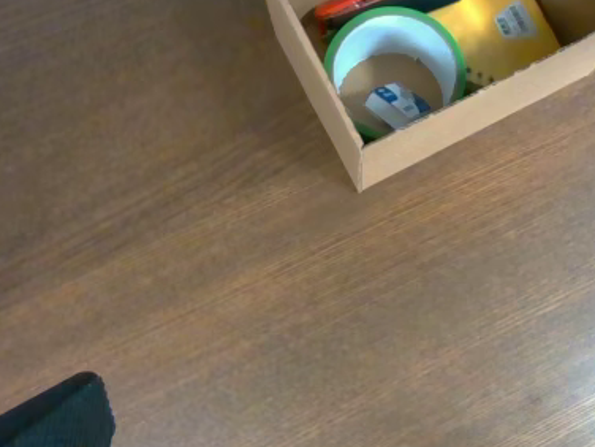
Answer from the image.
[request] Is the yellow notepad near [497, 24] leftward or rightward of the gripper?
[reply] In the photo, the yellow notepad near [497, 24] is found to the right of the gripper.
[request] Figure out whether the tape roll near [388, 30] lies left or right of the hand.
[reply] The tape roll near [388, 30] is positioned to the gripper's right.
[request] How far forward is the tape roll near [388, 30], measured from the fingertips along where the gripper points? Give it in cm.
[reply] The remaining forward travel before the fingers are even with the tape roll near [388, 30] is 29.3 cm.
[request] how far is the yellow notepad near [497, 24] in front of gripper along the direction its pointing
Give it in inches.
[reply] Along the gripper's pointing direction, the yellow notepad near [497, 24] lies ahead of the fingertips by 12.3 in.
